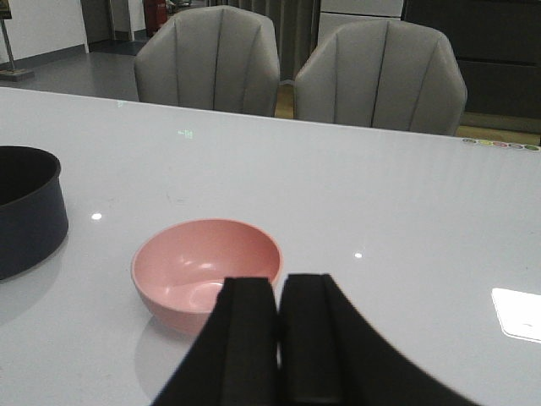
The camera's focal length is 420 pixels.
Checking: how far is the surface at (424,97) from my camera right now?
approximately 46.5 inches
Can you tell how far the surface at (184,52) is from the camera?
approximately 53.4 inches
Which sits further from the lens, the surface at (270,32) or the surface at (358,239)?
the surface at (270,32)
